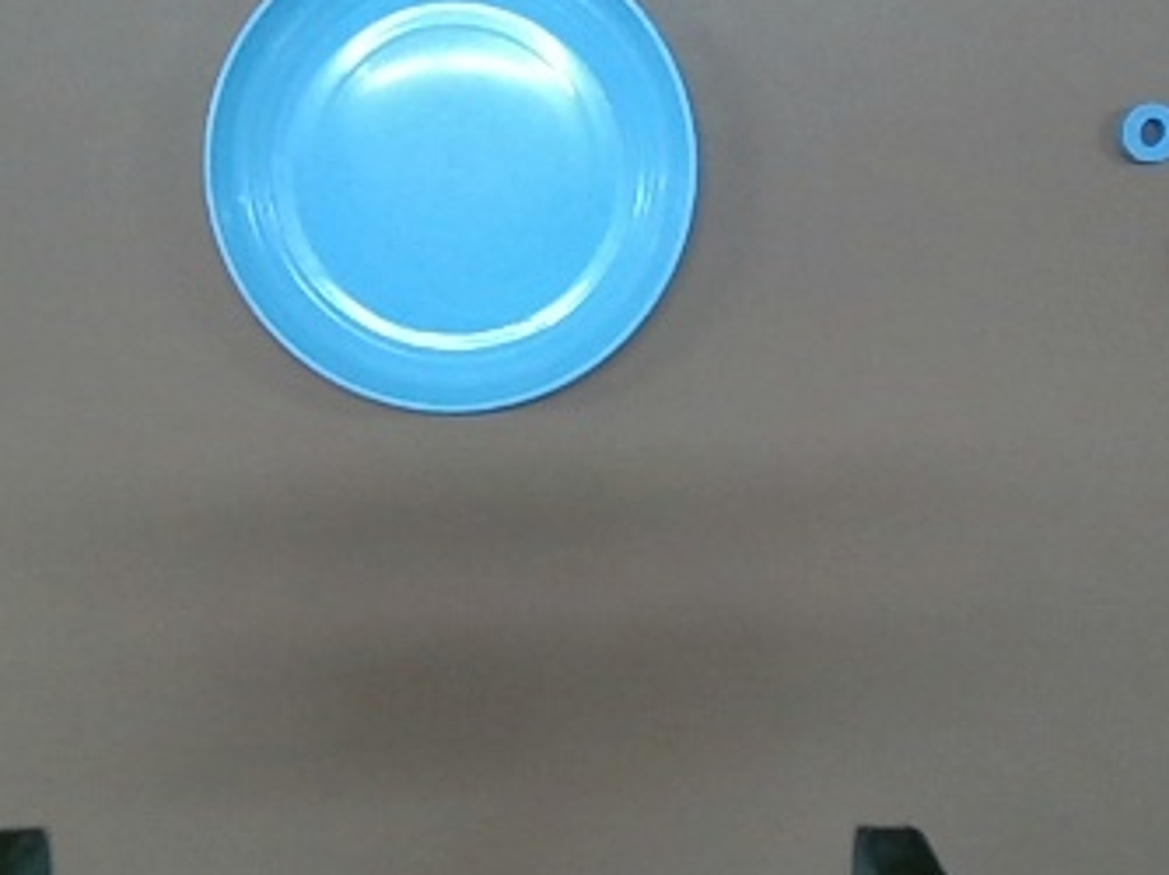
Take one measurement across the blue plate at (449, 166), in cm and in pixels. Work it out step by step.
True span ≈ 19.9 cm
Edge pixels: (204, 168), (698, 168)
Span in the image = 698 - 204 = 494 px
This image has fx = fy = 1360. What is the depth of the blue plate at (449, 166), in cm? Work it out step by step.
Depth = focal length × true span / span in the image = 1360 × 19.9 / 494 = 54.8 cm
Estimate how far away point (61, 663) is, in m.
0.59
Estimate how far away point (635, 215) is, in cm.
55.9
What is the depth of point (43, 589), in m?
0.59
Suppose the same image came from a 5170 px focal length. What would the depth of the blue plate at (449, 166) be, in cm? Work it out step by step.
Depth = focal length × true span / span in the image = 5170 × 19.9 / 494 = 208.3 cm
